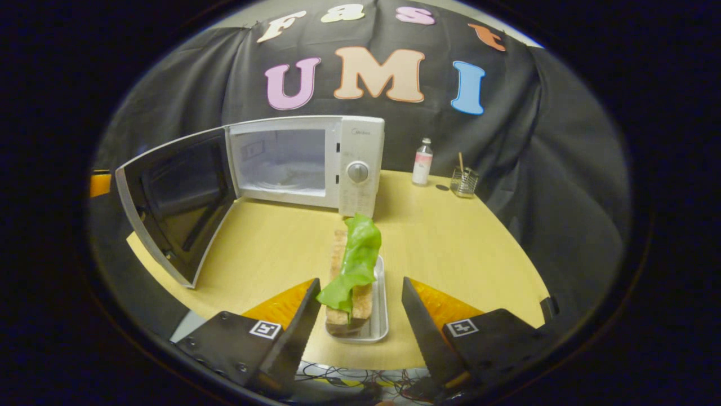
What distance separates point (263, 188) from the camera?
0.39m

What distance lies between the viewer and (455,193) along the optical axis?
0.55 meters

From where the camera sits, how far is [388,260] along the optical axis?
29.0cm

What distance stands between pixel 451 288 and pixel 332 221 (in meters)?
0.27

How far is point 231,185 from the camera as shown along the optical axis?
14.06 inches

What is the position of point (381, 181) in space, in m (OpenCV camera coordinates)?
(0.066, -0.095, 0.590)

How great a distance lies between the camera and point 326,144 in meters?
0.32

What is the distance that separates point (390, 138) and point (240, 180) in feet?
1.76

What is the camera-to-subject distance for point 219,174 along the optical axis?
0.30 m

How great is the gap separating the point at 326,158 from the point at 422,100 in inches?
19.31

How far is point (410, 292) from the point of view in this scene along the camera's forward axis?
0.12 m

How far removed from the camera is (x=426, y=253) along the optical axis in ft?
1.01

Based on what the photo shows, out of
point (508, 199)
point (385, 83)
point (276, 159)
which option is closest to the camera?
point (276, 159)

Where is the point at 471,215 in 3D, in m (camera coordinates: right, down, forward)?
(0.307, 0.027, 0.436)

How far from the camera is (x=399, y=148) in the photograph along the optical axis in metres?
0.65

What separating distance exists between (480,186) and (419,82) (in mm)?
562

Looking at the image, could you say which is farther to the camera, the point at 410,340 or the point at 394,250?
the point at 394,250

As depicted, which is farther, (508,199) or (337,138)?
(508,199)

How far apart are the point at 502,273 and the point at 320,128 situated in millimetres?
473

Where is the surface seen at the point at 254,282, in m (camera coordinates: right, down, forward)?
(-0.160, 0.128, 0.216)

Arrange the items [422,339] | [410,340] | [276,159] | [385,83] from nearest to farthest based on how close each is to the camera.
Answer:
[422,339]
[410,340]
[276,159]
[385,83]

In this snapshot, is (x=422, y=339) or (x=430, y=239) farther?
(x=430, y=239)

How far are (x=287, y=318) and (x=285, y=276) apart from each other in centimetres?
17.9
